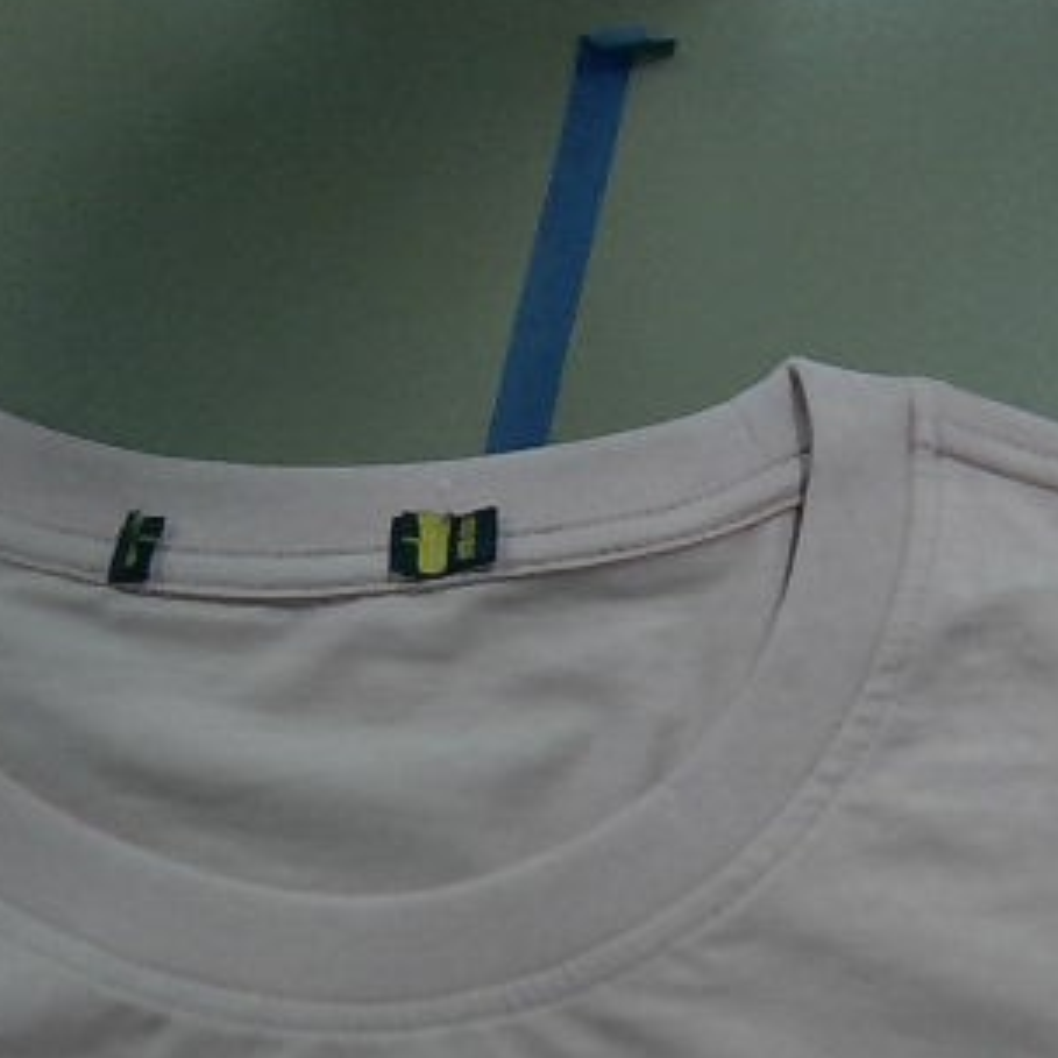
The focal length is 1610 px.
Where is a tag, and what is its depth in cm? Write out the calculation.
Pixel: (431, 542)
Opposite edges: (391, 546), (492, 541)
Span in the image = √((492 - 391)² + (546 - 541)²) = 101 px
Physical span ≈ 1.6 cm
Distance = focal length × physical span / span in the image = 1610 × 1.6 / 101 = 25.5 cm
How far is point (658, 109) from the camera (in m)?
0.287
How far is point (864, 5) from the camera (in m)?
0.293
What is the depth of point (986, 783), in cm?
23.7
